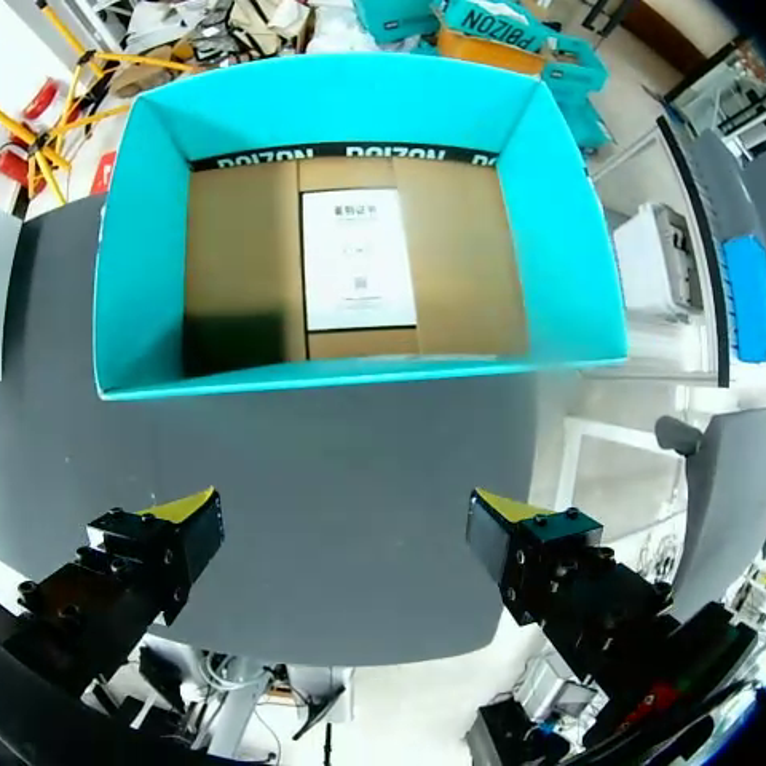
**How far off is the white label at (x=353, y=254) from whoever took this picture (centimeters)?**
Estimated at 34.7 centimeters.

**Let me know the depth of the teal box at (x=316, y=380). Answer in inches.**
The depth is 7.7 inches.

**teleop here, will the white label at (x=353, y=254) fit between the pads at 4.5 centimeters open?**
no

